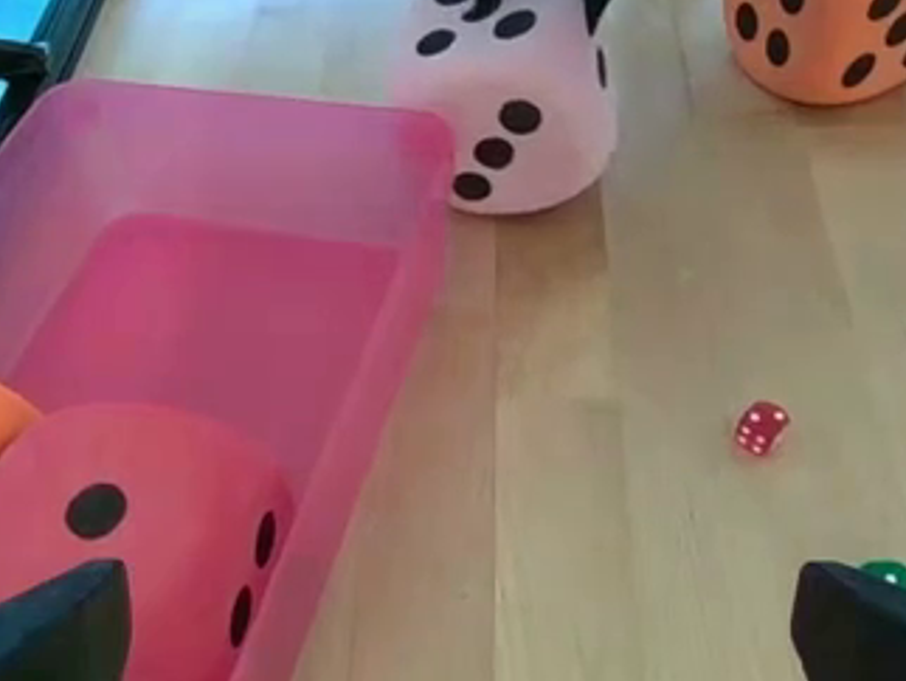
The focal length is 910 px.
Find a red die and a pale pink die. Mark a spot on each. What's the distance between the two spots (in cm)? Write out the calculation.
Red die: pixel (130, 485), depth: about 24.8 cm
Pale pink die: pixel (507, 71), depth: about 34.2 cm
Gap in the image plane: about 19.2 cm
Depth gap = 34.2 - 24.8 = 9.4 cm
Straight-line distance = sqrt(gap in the image plane^2 + depth gap^2) = sqrt(19.2^2 + 9.4^2) = 21.4 cm
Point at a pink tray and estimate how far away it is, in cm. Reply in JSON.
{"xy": [181, 260], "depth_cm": 42.8}
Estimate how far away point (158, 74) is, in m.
0.499
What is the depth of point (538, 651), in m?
0.303
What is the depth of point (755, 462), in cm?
33.5
